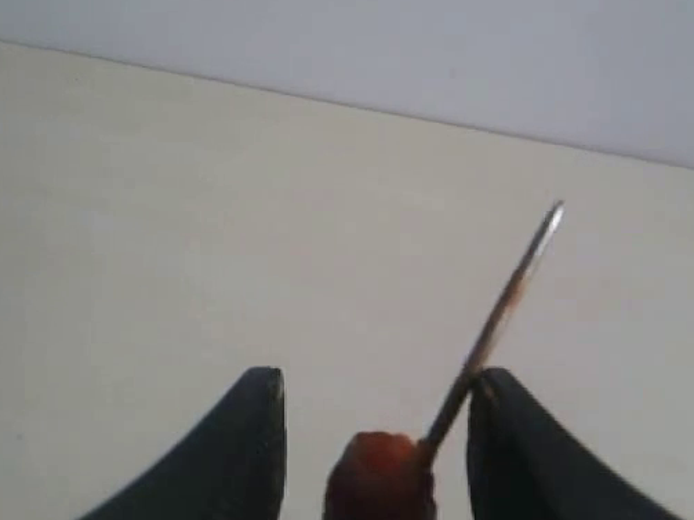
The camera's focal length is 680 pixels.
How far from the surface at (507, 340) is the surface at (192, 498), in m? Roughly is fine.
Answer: Around 0.28 meters.
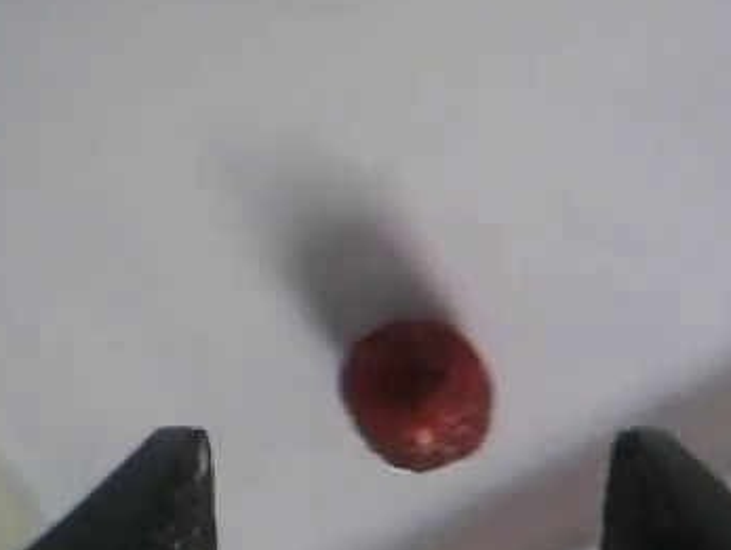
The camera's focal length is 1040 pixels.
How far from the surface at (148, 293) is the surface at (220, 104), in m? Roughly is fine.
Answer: Around 0.04 meters.
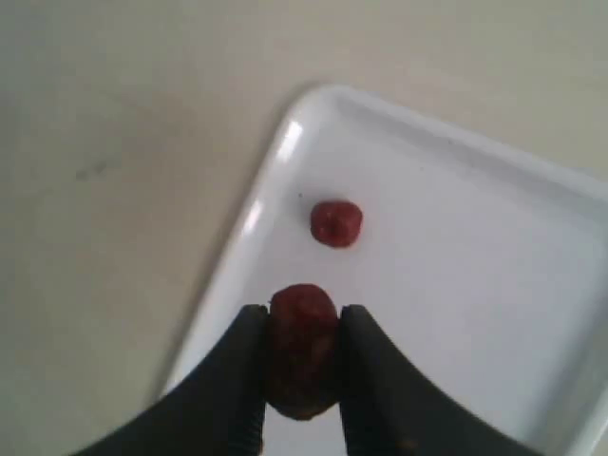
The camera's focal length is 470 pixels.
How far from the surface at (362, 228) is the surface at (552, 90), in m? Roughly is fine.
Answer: Around 0.10 meters.
